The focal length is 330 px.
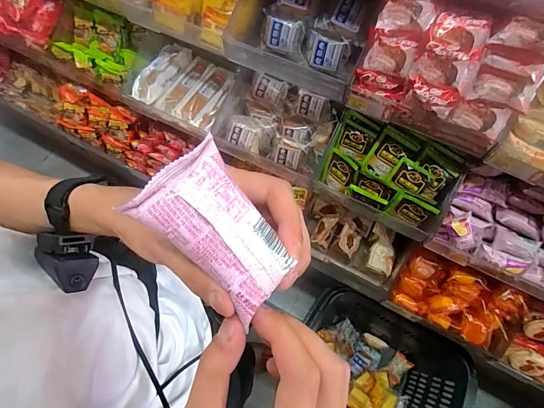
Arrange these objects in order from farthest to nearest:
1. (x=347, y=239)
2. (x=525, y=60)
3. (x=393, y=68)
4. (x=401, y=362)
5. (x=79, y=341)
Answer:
(x=401, y=362), (x=347, y=239), (x=393, y=68), (x=525, y=60), (x=79, y=341)

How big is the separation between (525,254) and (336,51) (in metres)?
0.64

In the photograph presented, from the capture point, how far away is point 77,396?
0.925 feet

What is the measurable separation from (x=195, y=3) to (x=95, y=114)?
0.51 m

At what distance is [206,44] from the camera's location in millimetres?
868

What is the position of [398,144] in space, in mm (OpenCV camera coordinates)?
(305, -144, 804)

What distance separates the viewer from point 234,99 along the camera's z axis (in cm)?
99.4

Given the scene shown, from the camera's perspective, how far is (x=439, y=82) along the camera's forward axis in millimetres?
606

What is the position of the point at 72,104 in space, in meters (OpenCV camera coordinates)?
(-0.674, -0.336, 1.126)

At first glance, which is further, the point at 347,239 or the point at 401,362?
the point at 401,362

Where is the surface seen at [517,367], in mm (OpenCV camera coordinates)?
(614, 409, 834)

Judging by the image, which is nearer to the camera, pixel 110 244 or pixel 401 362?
pixel 110 244

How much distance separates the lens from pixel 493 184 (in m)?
0.77

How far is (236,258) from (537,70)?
0.63 m

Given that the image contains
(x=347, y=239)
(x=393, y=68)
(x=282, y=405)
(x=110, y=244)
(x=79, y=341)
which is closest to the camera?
(x=282, y=405)

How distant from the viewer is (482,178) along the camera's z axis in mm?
782

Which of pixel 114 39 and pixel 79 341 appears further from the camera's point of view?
pixel 114 39

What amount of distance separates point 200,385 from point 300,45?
86.1 centimetres

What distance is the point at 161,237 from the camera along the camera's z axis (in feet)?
0.71

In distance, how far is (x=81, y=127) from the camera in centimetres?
113.1

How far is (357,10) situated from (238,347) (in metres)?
0.79

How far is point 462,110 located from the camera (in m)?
0.62

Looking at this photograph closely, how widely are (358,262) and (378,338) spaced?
0.54 m
